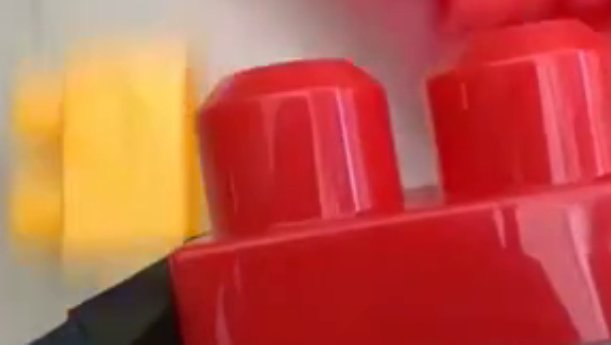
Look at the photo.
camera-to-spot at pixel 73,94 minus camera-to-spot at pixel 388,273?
144 millimeters
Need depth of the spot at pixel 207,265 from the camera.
75 millimeters
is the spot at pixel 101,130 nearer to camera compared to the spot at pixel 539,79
No
